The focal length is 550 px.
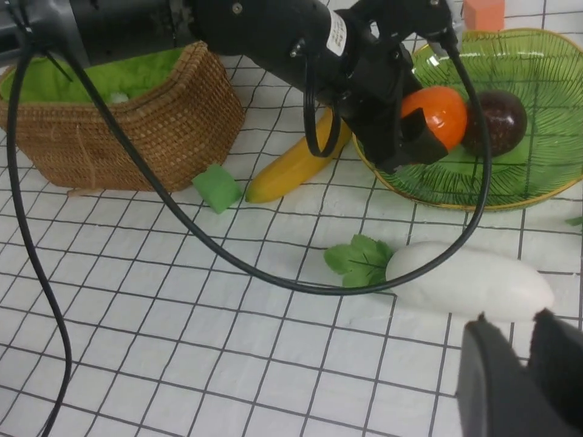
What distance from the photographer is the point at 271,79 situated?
2.382 ft

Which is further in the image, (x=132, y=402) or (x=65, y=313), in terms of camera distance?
(x=65, y=313)

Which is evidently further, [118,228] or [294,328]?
[118,228]

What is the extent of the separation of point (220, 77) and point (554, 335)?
22.20 inches

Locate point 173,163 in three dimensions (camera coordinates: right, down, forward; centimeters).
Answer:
(-12.9, -6.0, 60.6)

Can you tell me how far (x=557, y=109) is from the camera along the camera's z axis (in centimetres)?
55.6

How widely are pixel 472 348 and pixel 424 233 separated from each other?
423 mm

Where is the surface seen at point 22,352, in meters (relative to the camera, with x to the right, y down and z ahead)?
(-0.275, 0.138, 0.568)

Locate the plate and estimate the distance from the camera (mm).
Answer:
(566,175), 496 mm

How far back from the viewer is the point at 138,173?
2.067 feet

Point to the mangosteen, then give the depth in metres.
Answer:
[495, 121], 0.499 metres

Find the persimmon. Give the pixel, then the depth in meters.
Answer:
(437, 115), 0.457 meters

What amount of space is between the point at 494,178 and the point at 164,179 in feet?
1.154

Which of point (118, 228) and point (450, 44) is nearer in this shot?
point (450, 44)

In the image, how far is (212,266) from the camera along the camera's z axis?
1.847 feet

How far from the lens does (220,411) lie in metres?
0.463

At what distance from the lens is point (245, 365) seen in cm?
48.4

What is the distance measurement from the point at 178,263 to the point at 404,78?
0.297 metres

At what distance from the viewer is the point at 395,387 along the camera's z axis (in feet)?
1.418

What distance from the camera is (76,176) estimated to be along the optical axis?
682mm
